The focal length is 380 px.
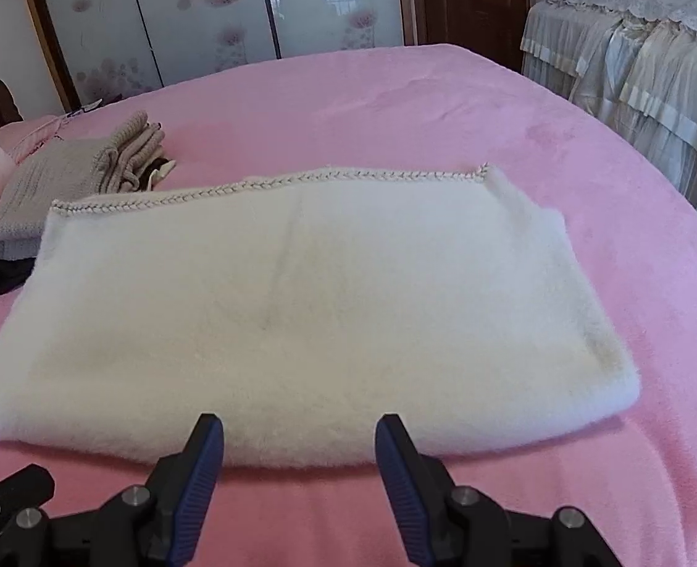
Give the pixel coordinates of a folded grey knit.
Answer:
[63, 195]

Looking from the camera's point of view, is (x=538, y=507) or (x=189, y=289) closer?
(x=538, y=507)

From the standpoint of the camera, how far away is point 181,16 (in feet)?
5.15

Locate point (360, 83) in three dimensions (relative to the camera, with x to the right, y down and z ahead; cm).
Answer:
(4.3, -49.9, 85.0)

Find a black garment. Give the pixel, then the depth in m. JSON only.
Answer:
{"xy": [8, 276], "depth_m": 0.370}

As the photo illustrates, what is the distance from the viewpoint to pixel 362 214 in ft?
1.10

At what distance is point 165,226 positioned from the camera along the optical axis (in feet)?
1.12

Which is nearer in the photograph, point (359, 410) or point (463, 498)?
point (463, 498)

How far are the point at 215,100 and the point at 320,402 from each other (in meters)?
0.95

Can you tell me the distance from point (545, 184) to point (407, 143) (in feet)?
0.68

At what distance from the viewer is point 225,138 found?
63.4 cm

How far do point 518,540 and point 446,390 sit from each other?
6.25 inches

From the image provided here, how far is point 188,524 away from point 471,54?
1.44 meters

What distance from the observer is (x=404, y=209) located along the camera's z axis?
0.34m

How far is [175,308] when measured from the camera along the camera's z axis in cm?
26.8

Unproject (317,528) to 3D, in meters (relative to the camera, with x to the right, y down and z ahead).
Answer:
(-0.013, 0.132, 0.174)

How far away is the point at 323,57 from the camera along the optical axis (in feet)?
3.95

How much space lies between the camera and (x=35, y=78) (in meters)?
1.41

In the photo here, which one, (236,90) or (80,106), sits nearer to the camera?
(236,90)
